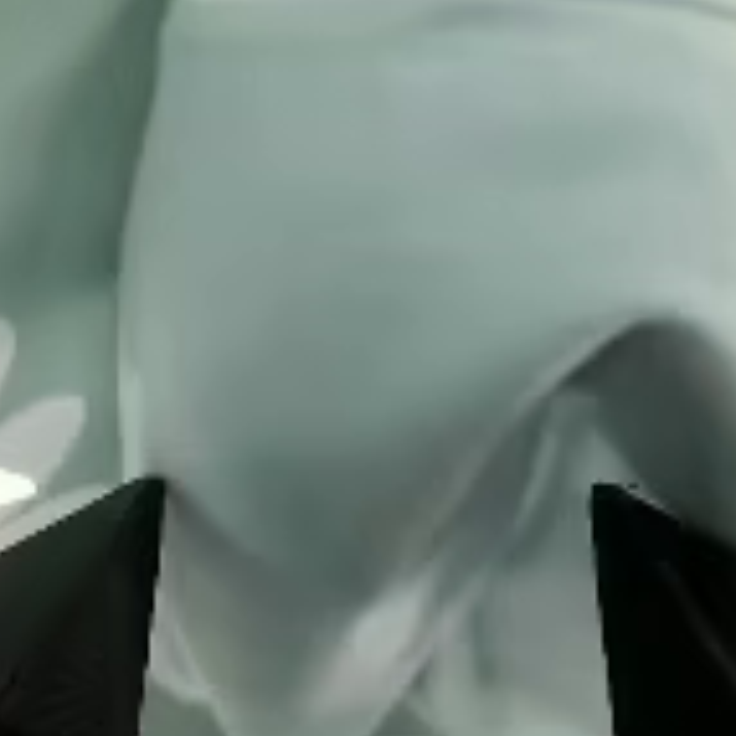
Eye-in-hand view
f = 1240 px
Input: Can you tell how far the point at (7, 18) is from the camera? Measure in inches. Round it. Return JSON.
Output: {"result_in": 6}
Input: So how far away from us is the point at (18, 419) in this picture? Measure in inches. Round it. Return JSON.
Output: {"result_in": 7}
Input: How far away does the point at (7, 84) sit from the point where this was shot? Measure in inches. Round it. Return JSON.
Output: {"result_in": 7}
